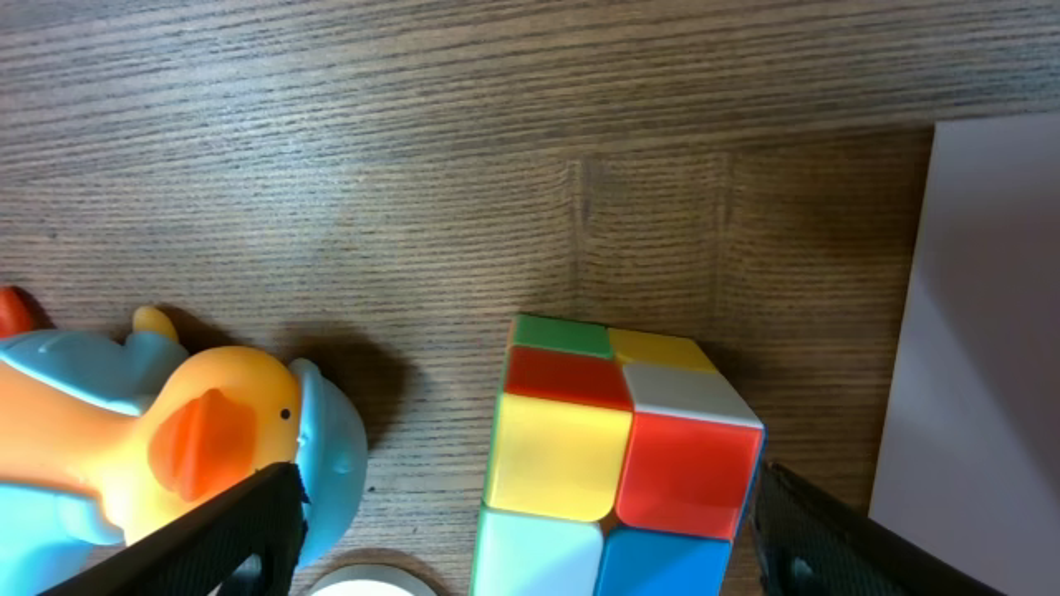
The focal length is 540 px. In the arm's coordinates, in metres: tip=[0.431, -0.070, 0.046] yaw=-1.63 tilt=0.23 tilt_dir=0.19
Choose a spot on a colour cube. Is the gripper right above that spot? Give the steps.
Colour cube: at (631, 432)
Spot straight below the gripper: (527, 467)
Error right in the image ~ 0.020 m
Error up in the image ~ 0.007 m
Image right, in the arm's axes = (cos(yaw), sin(yaw)) = (cos(-1.63), sin(-1.63)) = (-0.059, -0.998)
Image up, in the arm's axes = (-sin(yaw), cos(yaw)) = (0.998, -0.059)
Move = error right * image right + error up * image up = 0.020 * (-0.059, -0.998) + 0.007 * (0.998, -0.059) = (0.006, -0.020) m
Target = tip + move = (0.431, -0.070) + (0.006, -0.020) = (0.437, -0.090) m
Distance to move = sqrt(0.006**2 + (-0.020)**2) = 0.021 m
Lined up (within 0.02 m)? 0.021 >= 0.02, so no
